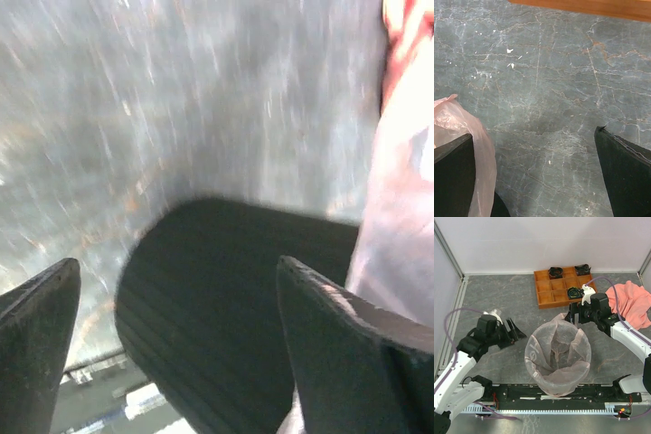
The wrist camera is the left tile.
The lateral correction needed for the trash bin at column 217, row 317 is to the right.
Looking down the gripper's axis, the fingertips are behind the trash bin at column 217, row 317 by 0.027 m.
